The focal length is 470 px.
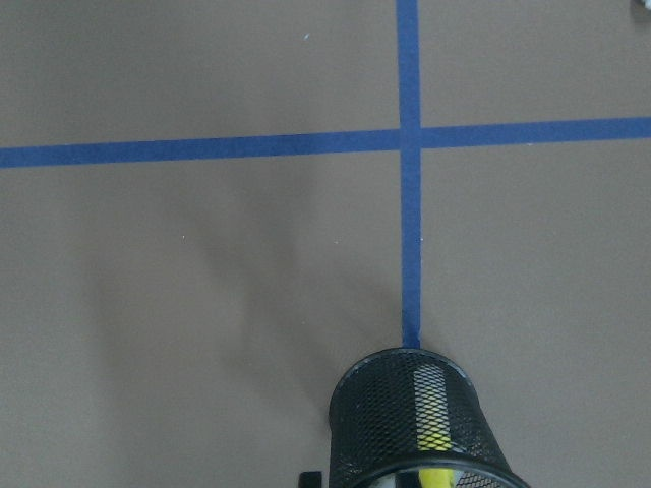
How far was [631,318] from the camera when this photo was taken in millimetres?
247

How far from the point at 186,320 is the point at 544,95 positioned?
0.21 m

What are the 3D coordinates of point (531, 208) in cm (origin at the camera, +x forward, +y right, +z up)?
(23.6, 10.3, 1.9)

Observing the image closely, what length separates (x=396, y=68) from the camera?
22.4 centimetres

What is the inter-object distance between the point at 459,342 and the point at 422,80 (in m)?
0.14

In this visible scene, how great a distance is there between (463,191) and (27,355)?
0.25m

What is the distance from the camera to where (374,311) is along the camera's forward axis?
0.25 meters

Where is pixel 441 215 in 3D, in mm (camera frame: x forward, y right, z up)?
(239, 59, 16)

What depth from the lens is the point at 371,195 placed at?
0.779 feet

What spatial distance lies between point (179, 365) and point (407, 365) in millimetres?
124

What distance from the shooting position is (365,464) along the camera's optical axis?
0.608ft

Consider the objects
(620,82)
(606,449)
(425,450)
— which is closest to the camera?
(425,450)

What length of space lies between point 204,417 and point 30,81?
19.8cm

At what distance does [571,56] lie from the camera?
0.22m

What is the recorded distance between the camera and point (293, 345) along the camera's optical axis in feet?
0.84

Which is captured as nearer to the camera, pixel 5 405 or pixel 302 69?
pixel 302 69

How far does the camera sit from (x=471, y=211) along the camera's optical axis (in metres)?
0.24

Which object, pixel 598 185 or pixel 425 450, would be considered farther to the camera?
pixel 598 185

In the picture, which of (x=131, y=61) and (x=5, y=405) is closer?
(x=131, y=61)

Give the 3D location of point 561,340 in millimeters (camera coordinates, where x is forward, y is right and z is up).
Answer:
(250, 126, -50)

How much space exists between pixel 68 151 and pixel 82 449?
17.2 centimetres

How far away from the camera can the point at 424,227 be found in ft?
0.79

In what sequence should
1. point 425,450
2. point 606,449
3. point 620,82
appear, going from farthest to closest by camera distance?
1. point 606,449
2. point 620,82
3. point 425,450
